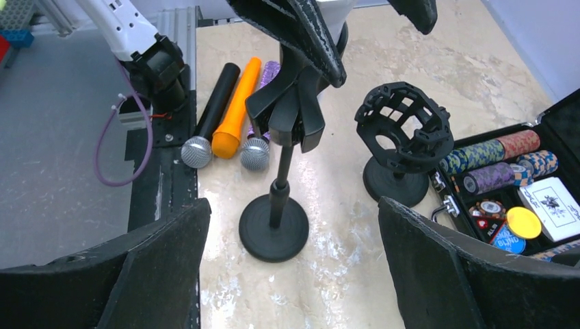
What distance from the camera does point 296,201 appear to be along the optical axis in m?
0.495

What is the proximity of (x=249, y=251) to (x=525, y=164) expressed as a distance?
1.554 feet

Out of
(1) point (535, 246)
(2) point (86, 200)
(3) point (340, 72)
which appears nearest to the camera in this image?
(3) point (340, 72)

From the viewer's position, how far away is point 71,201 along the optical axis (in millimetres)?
496

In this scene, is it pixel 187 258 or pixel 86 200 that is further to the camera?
pixel 86 200

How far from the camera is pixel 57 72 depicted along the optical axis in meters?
0.629

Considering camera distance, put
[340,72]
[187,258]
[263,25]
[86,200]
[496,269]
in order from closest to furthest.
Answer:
[496,269], [187,258], [340,72], [263,25], [86,200]

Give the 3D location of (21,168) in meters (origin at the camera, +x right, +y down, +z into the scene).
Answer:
(-0.490, 0.001, 0.525)

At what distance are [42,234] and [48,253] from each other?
0.036 m

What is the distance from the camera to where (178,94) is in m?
0.549

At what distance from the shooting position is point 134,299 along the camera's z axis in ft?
0.267

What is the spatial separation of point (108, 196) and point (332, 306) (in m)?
0.407

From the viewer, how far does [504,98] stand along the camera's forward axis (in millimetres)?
593

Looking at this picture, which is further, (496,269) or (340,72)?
(340,72)

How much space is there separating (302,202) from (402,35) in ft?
1.520

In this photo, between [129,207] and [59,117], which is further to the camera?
[59,117]

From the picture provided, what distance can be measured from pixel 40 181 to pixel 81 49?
32.7 cm

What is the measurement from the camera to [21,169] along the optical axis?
1.720 feet

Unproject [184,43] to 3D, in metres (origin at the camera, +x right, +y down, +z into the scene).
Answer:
(-0.252, -0.282, 0.668)

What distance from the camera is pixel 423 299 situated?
0.100 m

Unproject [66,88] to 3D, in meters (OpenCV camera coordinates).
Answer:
(-0.474, -0.165, 0.608)

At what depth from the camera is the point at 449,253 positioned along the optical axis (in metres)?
0.084

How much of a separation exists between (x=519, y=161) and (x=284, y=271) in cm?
43.5
